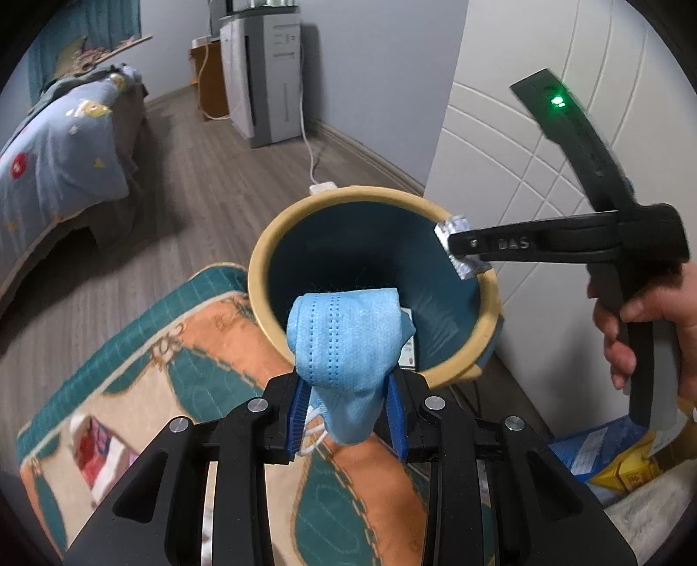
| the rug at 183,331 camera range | 226 mm |
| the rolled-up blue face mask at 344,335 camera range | 99 mm |
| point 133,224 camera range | 670 mm |
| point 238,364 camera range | 219 mm |
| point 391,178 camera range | 771 mm |
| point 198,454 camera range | 57 mm |
